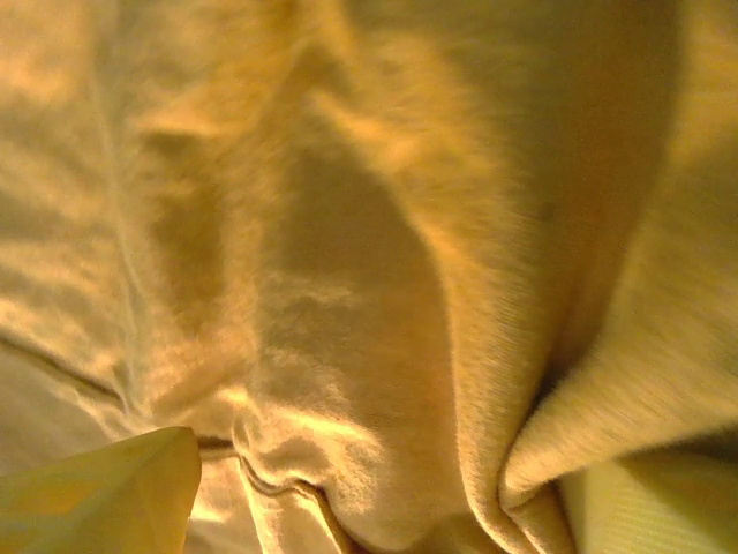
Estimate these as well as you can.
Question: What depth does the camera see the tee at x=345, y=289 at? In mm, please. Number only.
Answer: 95

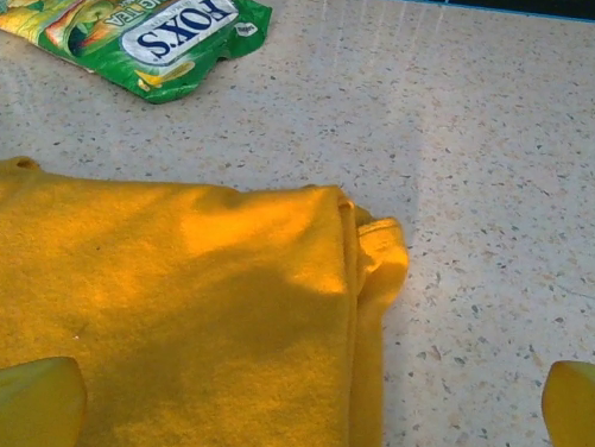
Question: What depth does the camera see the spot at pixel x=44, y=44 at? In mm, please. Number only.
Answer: 279

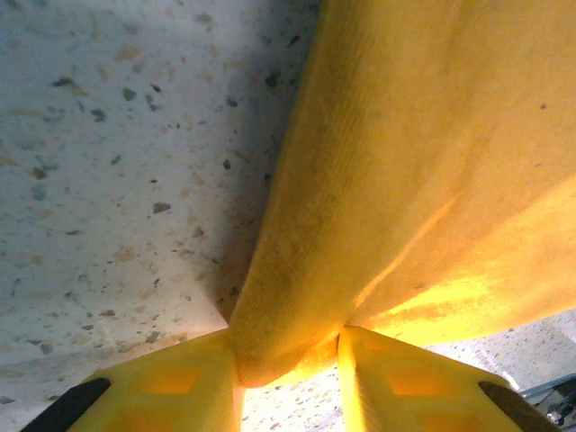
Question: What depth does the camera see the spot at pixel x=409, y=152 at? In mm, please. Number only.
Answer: 67

